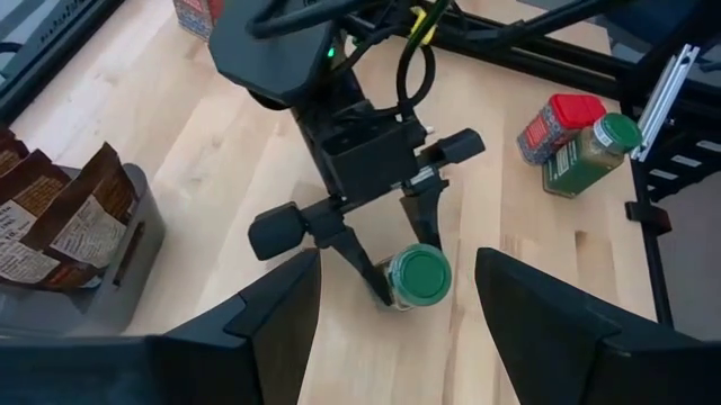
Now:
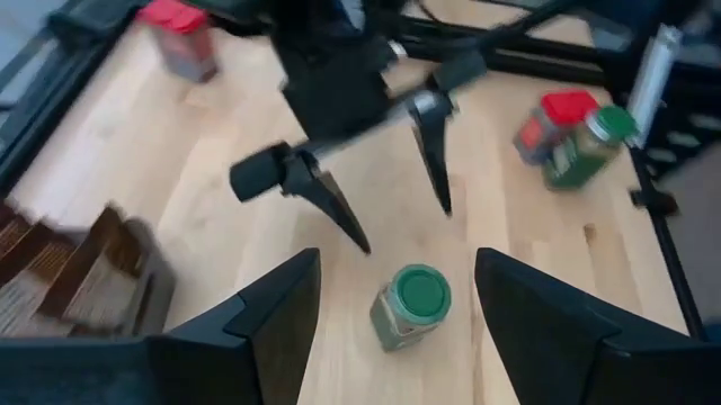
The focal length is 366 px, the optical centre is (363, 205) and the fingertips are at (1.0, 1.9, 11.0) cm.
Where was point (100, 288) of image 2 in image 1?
[88, 227]
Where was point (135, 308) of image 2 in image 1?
[121, 253]
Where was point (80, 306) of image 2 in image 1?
[67, 241]
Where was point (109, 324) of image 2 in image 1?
[95, 262]
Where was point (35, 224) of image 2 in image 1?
[34, 151]
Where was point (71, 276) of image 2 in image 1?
[61, 212]
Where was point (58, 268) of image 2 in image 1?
[47, 201]
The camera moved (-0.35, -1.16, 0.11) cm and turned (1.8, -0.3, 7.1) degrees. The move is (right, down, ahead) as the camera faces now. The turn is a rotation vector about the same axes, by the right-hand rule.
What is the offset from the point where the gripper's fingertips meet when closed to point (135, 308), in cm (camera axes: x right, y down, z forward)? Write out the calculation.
In image 1: (121, 253)
Lens distortion: small, but the shift is too small to rely on once the turn is undone
Estimated depth ≈ 26.7 cm
Right of the camera ≈ -16.8 cm
Down from the camera ≈ 7.6 cm
From the fingertips = (right, down, depth) - fingertips = (-16.8, 7.6, 26.7) - (1.0, 1.9, 11.0) = (-17.8, 5.7, 15.7) cm
If I closed now, would that point be between the fingertips? no
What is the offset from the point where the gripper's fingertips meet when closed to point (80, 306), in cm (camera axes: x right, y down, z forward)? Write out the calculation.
In image 1: (67, 241)
Lens distortion: small, but the shift is too small to rely on once the turn is undone
Estimated depth ≈ 23.5 cm
Right of the camera ≈ -18.4 cm
Down from the camera ≈ 6.6 cm
From the fingertips = (right, down, depth) - fingertips = (-18.4, 6.6, 23.5) - (1.0, 1.9, 11.0) = (-19.4, 4.7, 12.5) cm
If I closed now, would that point be between the fingertips? no
